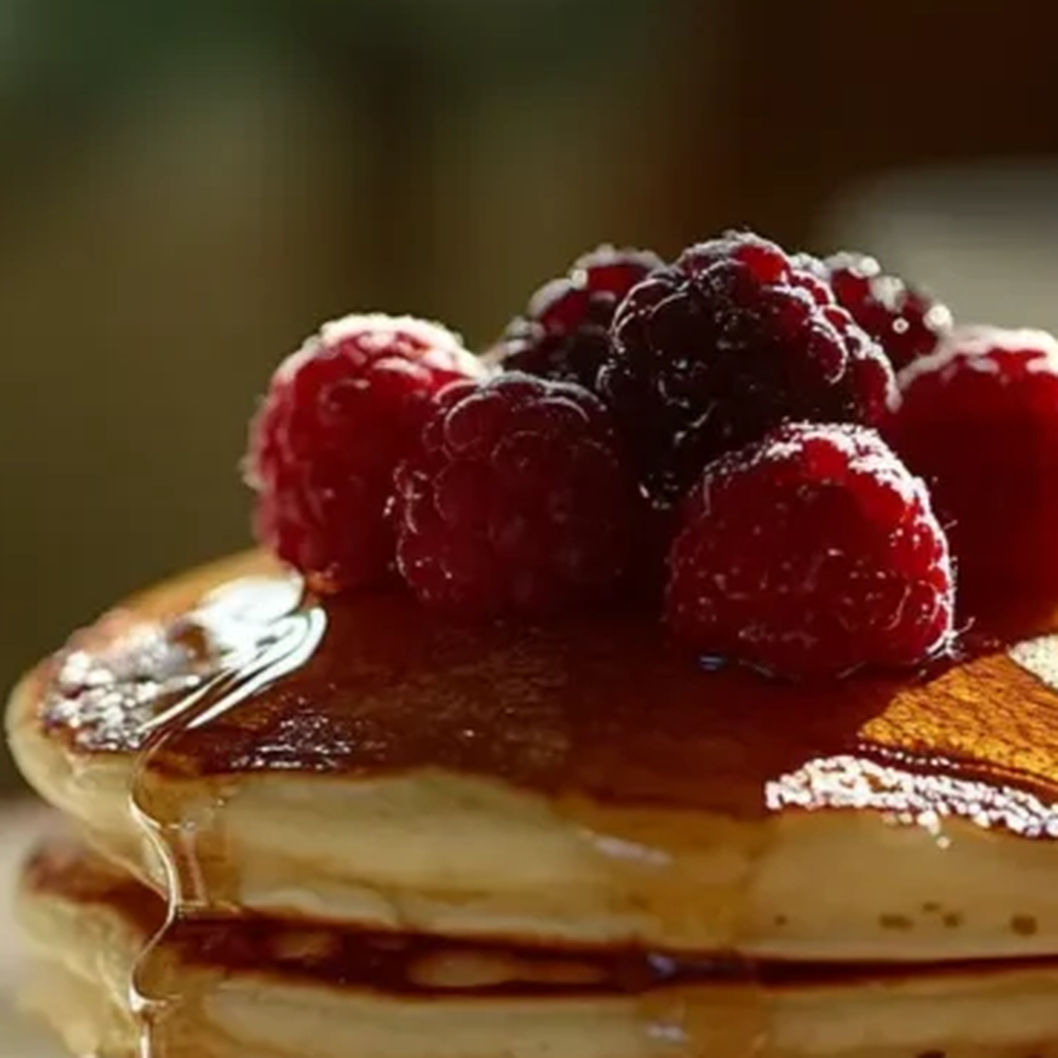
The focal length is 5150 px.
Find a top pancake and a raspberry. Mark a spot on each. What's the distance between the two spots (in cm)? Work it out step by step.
Top pancake: pixel (717, 771), depth ≈ 37.4 cm
Raspberry: pixel (812, 559), depth ≈ 38.1 cm
Offset in the image plane ≈ 1.7 cm
Depth offset = 38.1 − 37.4 = 0.7 cm
Total distance = √(offset in the image plane² + depth offset²) = √(1.7² + 0.7²) = 1.8 cm
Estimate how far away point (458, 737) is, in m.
0.38
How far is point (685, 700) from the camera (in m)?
0.38
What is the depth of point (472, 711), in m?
0.39
